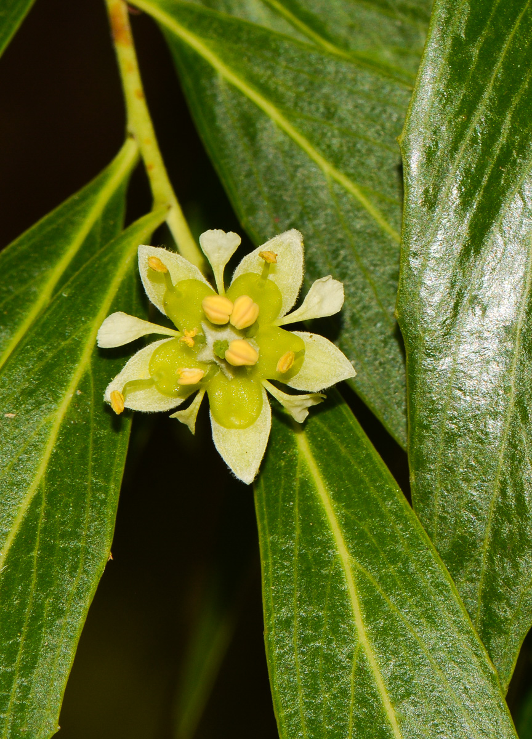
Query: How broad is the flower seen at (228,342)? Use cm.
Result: around 1 cm
